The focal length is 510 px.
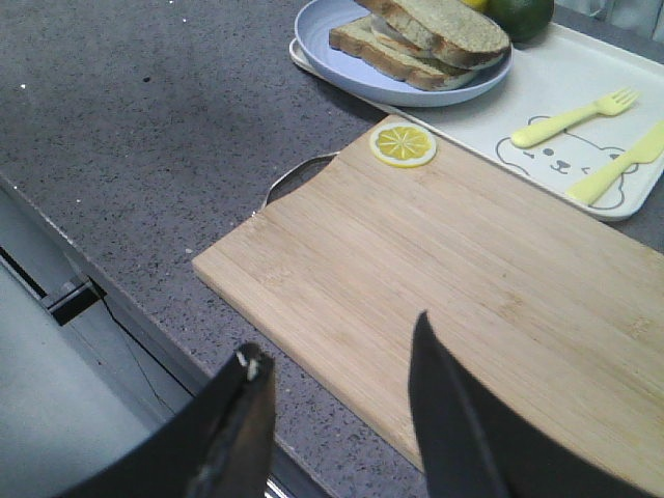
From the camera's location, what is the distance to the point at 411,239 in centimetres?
38.0

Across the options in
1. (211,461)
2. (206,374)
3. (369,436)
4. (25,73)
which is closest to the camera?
(211,461)

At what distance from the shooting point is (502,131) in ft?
1.60

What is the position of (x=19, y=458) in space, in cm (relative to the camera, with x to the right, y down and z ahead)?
(-66.3, 47.3, 110.1)

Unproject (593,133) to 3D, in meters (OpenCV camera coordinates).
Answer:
(0.252, -0.098, 0.489)

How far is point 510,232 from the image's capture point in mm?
387

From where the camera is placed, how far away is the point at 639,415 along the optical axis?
299 mm

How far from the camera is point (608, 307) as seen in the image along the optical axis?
1.137 feet

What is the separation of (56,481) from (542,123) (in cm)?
114.8

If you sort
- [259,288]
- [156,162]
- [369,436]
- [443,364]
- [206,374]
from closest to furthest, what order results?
[443,364] → [369,436] → [206,374] → [259,288] → [156,162]

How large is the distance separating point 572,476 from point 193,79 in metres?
0.53

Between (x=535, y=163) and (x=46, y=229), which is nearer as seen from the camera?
(x=46, y=229)

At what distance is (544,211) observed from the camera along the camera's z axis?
1.320 ft

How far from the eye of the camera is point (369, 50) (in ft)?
1.70

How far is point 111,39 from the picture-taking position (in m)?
0.57

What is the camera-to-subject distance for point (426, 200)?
406 millimetres

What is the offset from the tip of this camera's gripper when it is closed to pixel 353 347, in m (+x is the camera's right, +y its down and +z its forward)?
(0.013, 0.038, 0.206)

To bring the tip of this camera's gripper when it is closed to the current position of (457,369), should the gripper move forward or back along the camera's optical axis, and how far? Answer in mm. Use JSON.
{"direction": "back", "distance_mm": 19}

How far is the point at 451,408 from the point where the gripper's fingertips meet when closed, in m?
0.04

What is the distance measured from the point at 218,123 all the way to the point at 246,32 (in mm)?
169

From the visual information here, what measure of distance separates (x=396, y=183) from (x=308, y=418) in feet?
0.66

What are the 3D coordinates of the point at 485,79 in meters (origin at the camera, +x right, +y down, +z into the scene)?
(0.154, -0.155, 0.506)

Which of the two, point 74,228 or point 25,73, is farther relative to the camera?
point 25,73

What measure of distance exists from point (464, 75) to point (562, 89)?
118mm

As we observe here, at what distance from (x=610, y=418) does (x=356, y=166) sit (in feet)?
0.83

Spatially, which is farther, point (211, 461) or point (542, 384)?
point (542, 384)

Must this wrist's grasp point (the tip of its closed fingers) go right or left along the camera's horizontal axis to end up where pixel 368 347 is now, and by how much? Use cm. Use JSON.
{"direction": "right", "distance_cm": 2.2}
